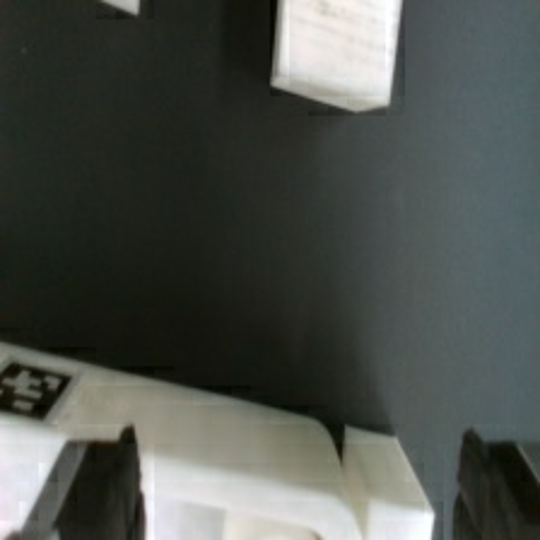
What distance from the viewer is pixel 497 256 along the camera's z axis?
14.2cm

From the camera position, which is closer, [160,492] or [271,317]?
[160,492]

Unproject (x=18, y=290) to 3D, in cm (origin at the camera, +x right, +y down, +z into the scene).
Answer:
(-8.7, 0.5, 12.9)

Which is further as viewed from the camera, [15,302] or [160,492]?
[15,302]

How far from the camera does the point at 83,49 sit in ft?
0.405

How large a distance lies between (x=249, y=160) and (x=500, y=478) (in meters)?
0.089

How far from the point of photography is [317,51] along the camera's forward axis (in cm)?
9.9

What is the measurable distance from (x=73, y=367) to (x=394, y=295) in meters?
0.114

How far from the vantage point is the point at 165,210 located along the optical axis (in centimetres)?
13.1

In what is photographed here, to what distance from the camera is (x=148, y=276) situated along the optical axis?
0.133 metres

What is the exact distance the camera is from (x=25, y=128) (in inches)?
4.90

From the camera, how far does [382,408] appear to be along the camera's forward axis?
0.475 feet

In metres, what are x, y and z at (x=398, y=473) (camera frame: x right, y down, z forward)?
(0.043, 0.041, 0.132)

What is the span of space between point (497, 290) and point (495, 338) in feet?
0.035

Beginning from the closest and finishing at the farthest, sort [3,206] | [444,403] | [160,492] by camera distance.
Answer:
[160,492], [3,206], [444,403]

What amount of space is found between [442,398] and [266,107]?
91 mm

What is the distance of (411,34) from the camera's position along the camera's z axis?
13.2 cm

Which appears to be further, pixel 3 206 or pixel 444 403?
pixel 444 403

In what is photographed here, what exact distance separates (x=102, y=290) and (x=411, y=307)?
11.1 cm

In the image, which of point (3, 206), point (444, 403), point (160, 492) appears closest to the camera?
point (160, 492)

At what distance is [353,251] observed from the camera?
0.452 feet

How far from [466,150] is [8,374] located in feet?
0.524

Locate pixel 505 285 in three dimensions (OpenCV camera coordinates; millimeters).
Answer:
(87, 4, 144)
